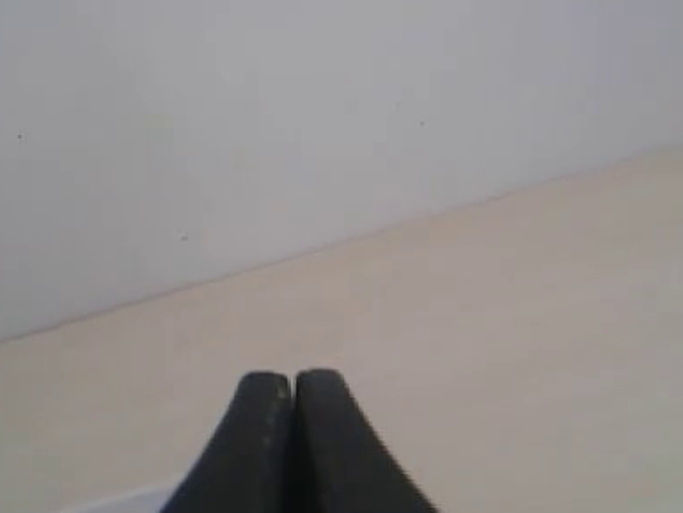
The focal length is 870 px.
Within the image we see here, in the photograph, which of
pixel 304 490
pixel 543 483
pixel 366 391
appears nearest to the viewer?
pixel 304 490

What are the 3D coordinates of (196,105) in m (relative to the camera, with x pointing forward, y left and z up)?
(0.642, 0.109, 0.113)

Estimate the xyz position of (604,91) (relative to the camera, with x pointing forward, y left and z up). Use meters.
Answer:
(0.667, -0.197, 0.124)

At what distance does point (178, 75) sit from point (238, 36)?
5.4 cm

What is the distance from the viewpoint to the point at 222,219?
0.690 metres

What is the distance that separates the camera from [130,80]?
24.77 inches

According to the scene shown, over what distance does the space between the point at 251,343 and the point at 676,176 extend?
1.086 feet

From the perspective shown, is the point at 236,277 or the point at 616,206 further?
the point at 236,277

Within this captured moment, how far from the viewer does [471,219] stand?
0.683 m

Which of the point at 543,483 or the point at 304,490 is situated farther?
the point at 543,483

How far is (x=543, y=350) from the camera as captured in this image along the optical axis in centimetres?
50.9

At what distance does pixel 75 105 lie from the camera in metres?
0.635

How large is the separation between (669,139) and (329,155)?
0.861ft

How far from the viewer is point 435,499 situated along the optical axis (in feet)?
1.410

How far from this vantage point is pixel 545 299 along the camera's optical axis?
55.7 centimetres

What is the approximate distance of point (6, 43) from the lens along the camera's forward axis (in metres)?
0.608

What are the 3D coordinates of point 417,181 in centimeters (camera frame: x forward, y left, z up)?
(68.9, -6.0, 5.9)

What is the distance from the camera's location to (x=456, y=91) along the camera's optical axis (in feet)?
2.150

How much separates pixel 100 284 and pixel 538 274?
0.349 metres

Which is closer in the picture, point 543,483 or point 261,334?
point 543,483

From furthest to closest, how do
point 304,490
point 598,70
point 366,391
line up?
point 598,70 > point 366,391 > point 304,490

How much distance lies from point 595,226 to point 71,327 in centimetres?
41.5
